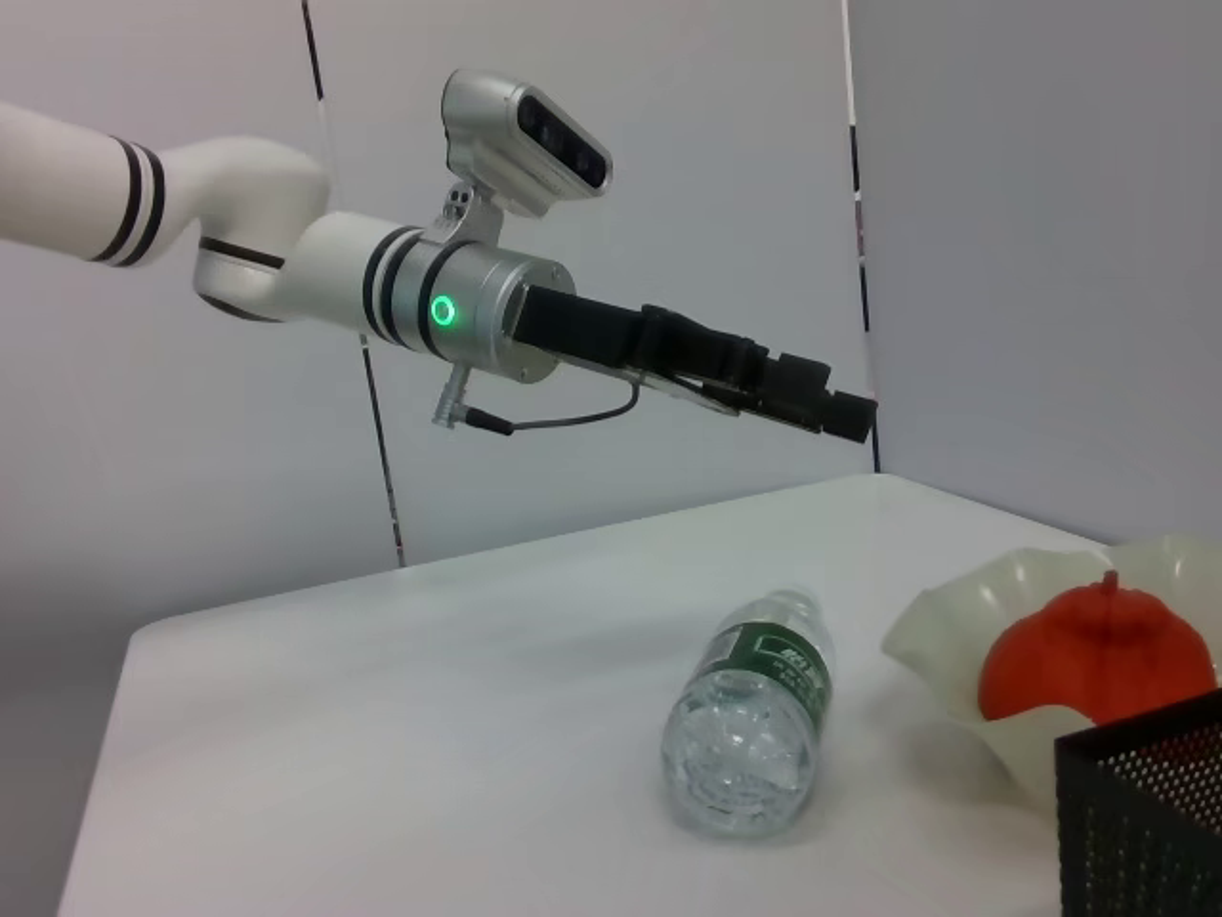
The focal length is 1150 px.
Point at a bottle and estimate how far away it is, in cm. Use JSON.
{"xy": [751, 717], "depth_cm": 43.9}
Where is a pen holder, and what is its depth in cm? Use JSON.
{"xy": [1146, 814], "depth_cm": 24.8}
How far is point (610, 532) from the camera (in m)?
0.895
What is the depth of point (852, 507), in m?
0.890
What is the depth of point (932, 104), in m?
0.824
